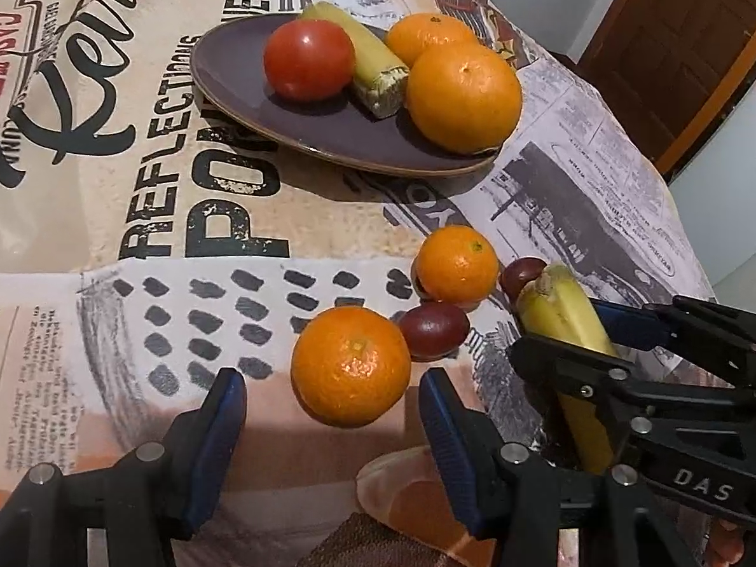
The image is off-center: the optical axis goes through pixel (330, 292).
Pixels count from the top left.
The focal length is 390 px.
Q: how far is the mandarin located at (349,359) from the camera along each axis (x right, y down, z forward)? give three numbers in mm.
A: [4, 23, 109]
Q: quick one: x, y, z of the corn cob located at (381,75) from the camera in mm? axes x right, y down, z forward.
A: [25, -108, 190]
